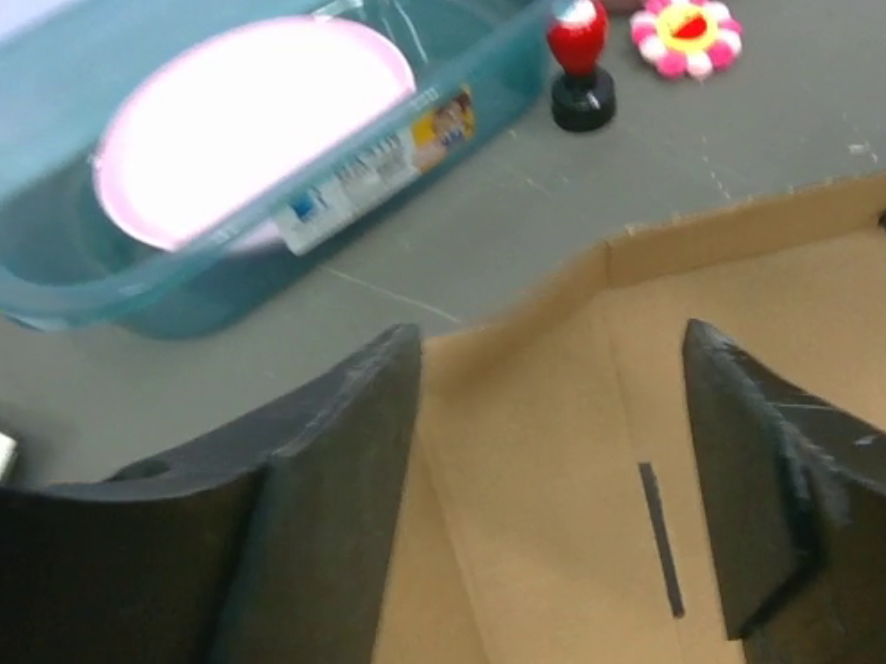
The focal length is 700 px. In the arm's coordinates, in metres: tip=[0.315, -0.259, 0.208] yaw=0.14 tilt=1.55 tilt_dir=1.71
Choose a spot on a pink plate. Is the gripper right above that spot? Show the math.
Pink plate: pixel (258, 99)
Where the gripper would land: (588, 484)
Offset right in the image ≈ -0.218 m
Offset up in the image ≈ 0.293 m
Image right, in the arm's axes = (cos(yaw), sin(yaw)) = (cos(0.14), sin(0.14)) = (0.990, 0.140)
Image up, in the arm's axes = (-sin(yaw), cos(yaw)) = (-0.140, 0.990)
Move = offset right × image right + offset up × image up = -0.218 × (0.990, 0.140) + 0.293 × (-0.140, 0.990) = (-0.257, 0.260) m
Target = tip + move = (0.315, -0.259) + (-0.257, 0.260) = (0.058, 0.001) m
Length of the move = √((-0.257)² + 0.260²) = 0.366 m
Lined up (within 0.02 m)? 0.366 ≥ 0.02, so no
